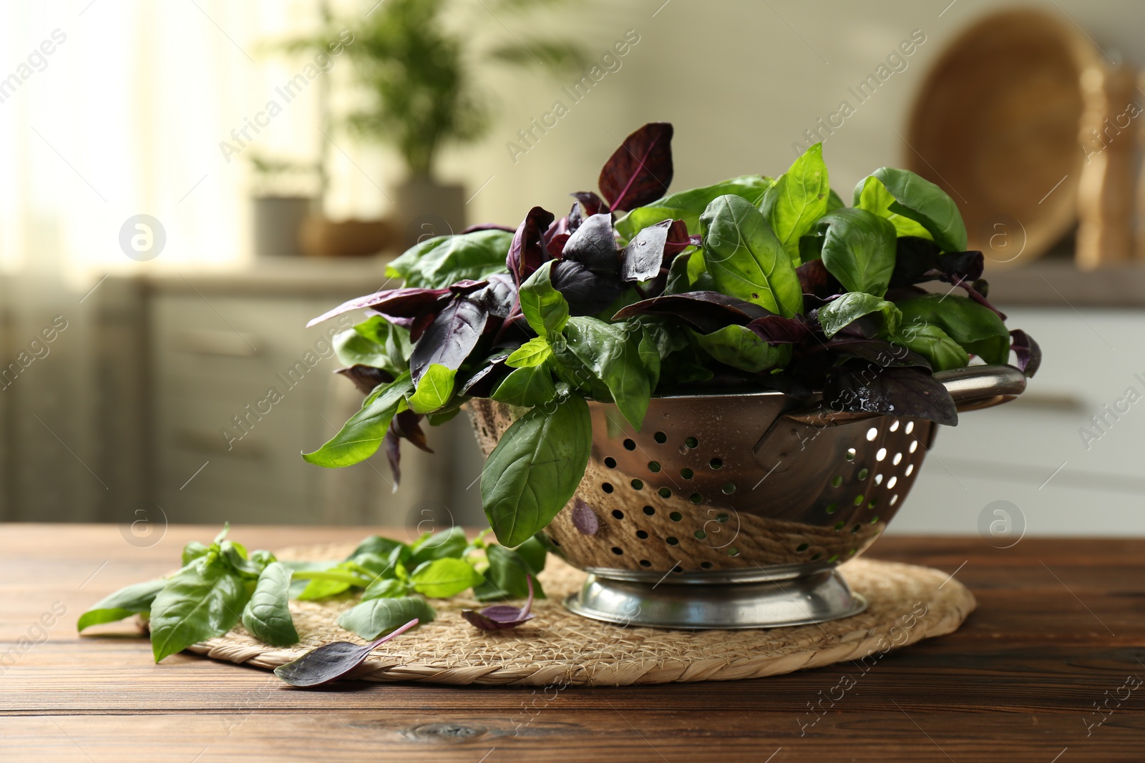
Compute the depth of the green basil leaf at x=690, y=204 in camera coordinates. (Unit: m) approximately 0.726 metres
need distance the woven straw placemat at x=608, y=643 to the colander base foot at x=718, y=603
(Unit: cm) approximately 5.7 centimetres
